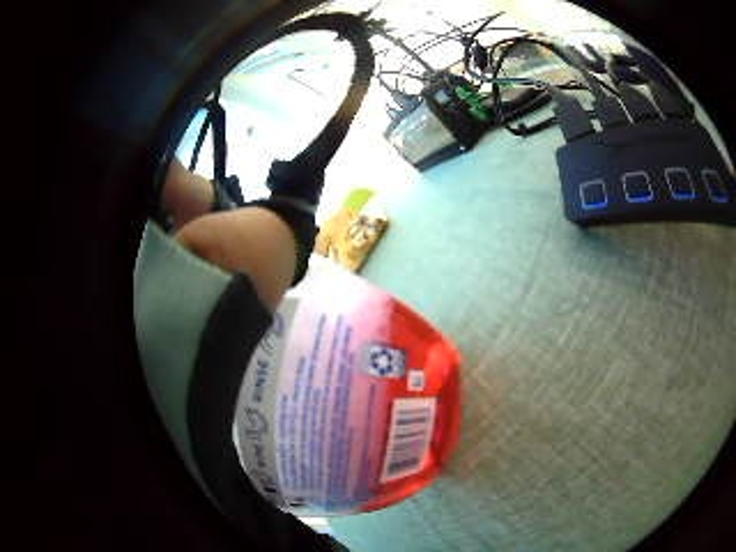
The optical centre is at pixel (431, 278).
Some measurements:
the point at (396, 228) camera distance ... 9.8 in
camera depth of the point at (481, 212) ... 5.2 in
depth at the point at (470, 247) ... 4.9 in
